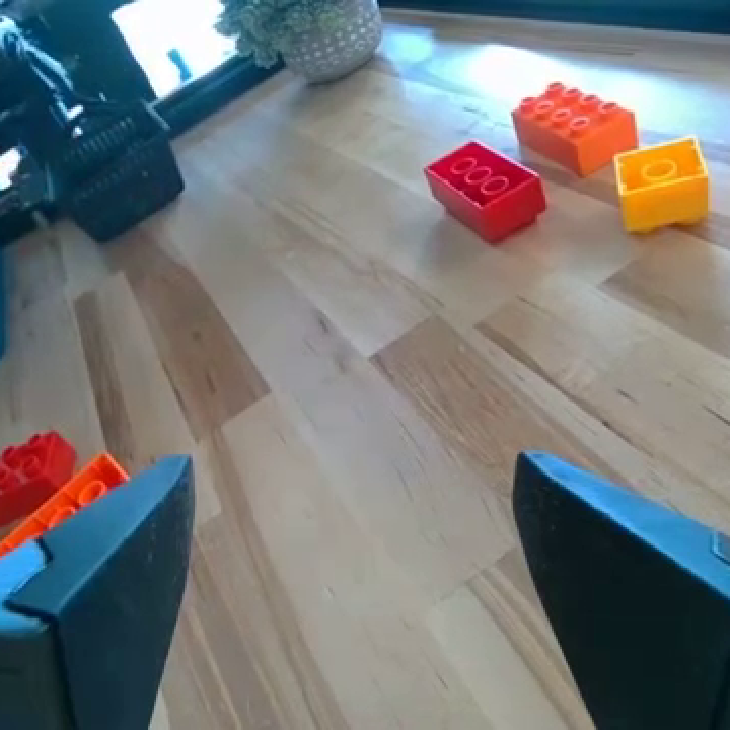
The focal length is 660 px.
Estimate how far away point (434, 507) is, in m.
0.230
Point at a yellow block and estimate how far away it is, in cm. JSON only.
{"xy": [662, 175], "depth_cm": 27.1}
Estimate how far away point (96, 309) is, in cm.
45.8
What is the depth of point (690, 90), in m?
0.341
